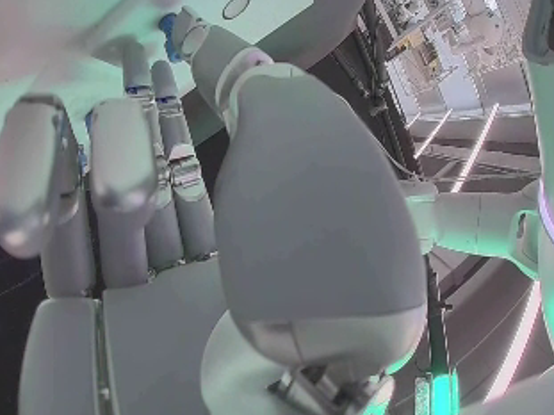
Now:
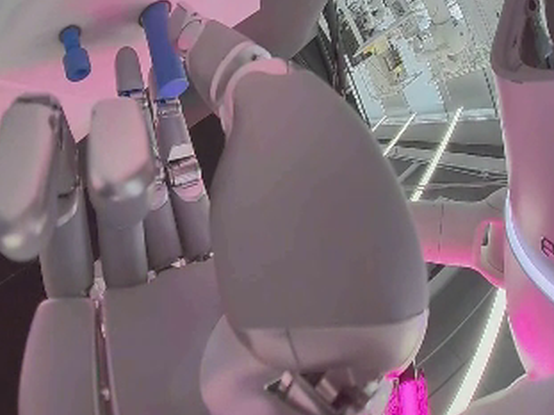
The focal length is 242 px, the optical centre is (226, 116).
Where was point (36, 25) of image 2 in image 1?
[140, 11]
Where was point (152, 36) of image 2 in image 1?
moved
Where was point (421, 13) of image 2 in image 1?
[455, 4]
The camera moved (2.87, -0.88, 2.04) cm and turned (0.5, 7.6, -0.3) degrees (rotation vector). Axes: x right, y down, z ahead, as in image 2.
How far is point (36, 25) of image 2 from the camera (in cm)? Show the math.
In image 1: (140, 11)
Lens distortion: too large to triangulate
Depth by eye: about 8.8 cm
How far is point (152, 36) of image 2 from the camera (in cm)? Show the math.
In image 1: it moved, so can't triangulate
Depth by eye: about 12.3 cm
